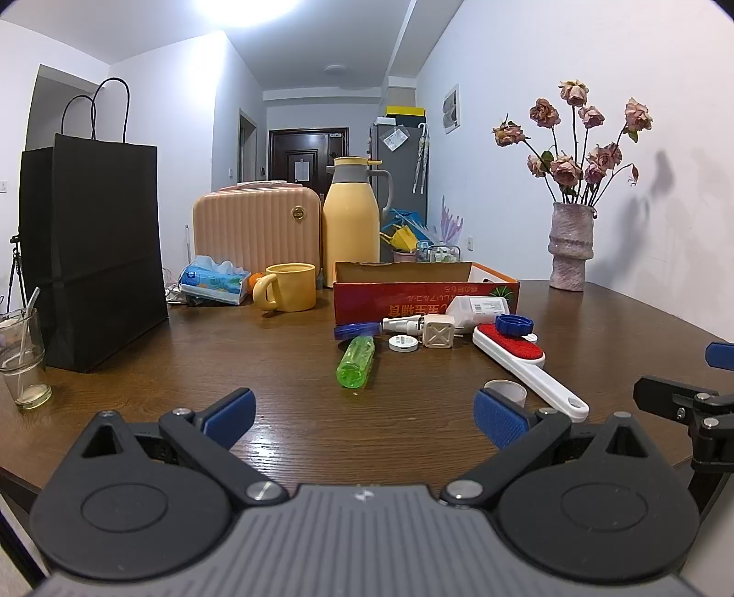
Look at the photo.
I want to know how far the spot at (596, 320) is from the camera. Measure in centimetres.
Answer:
Somewhere near 58.4cm.
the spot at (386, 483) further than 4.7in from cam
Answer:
Yes
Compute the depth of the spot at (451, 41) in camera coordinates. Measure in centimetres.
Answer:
The spot at (451, 41) sits about 206.9cm away.
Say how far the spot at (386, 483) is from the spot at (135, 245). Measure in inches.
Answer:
Roughly 20.3in.
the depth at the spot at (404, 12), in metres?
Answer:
Looks like 2.157m.
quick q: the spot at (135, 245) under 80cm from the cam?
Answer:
Yes
